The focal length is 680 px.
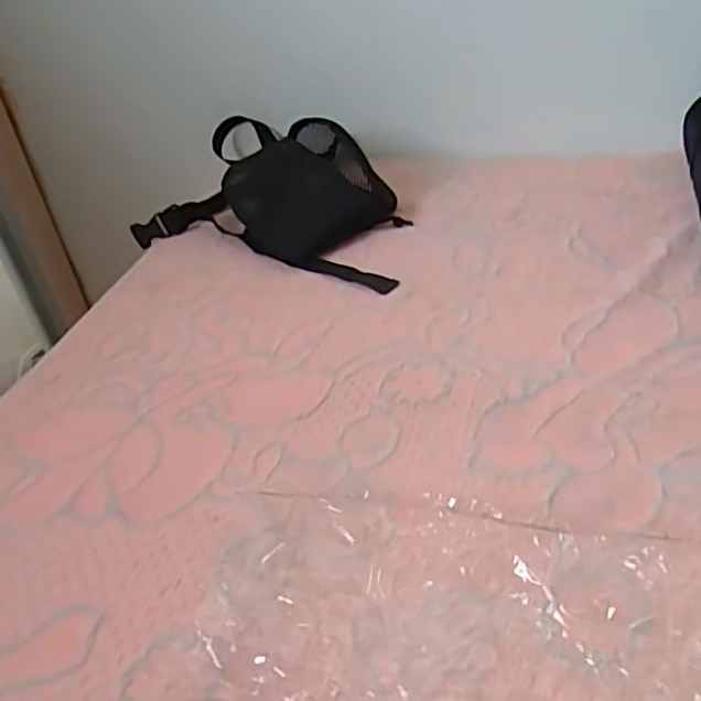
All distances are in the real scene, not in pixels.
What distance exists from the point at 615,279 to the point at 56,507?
48.6cm

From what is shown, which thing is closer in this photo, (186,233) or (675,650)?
(675,650)

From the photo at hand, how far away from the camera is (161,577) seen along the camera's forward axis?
1.329ft

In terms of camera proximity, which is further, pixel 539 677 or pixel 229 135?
pixel 229 135

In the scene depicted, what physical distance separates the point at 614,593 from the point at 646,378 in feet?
0.63

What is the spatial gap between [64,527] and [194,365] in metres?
0.17

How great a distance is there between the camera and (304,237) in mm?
701

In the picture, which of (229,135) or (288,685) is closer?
(288,685)

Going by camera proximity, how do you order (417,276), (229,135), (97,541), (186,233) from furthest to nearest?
(229,135), (186,233), (417,276), (97,541)

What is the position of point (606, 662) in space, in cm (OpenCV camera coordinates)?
(12.5, 15.3, 33.0)

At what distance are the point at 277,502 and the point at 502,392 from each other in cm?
18.6

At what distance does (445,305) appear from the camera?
59.8cm

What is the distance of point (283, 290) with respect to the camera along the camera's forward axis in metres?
0.65

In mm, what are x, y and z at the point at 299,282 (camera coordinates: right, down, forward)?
(-50, -66, 654)

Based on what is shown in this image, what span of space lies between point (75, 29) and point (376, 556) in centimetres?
94.5

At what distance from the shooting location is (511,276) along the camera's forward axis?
24.55 inches

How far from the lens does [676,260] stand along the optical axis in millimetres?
611

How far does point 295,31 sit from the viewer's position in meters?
1.08

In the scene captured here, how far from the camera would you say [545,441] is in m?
0.46

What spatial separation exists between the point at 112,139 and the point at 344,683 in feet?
3.29

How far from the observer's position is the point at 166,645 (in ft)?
1.21

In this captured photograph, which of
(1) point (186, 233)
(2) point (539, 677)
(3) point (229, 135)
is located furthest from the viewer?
(3) point (229, 135)

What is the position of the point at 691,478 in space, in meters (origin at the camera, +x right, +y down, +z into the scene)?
(0.214, 0.080, 0.423)
